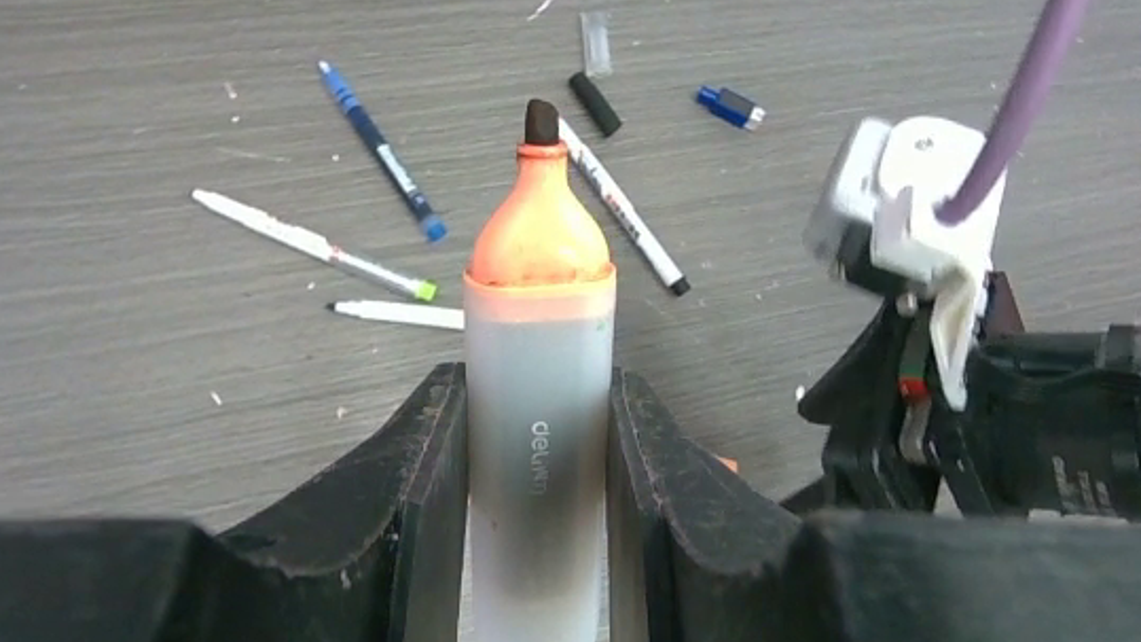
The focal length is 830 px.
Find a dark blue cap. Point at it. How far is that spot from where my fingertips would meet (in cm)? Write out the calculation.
Where the fingertips would meet: pixel (530, 386), depth ≈ 14.9 cm
Dark blue cap: pixel (727, 104), depth ≈ 48.8 cm
Forward = object depth − fingertip depth = 48.8 − 14.9 = 33.9 cm
Right of the fingertips ≈ 11.1 cm
Down from the fingertips ≈ -12.7 cm
Distance = √(forward² + right² + down²) = √(33.9² + 11.1² + (-12.7)²) = 37.9 cm
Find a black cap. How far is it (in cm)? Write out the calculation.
Pixel: (595, 102)
Edges: (573, 74), (615, 133)
Apparent size = √((615 − 573)² + (133 − 74)²) = 72 px
Physical size ≈ 4.2 cm
Depth = focal length × physical size / apparent size = 830 × 4.2 / 72 = 48.4 cm
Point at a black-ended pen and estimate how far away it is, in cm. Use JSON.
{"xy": [625, 217], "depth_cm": 45.0}
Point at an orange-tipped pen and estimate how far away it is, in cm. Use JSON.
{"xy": [540, 257], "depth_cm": 12.3}
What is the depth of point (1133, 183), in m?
0.546
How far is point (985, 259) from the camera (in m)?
0.215
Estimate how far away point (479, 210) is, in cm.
44.3
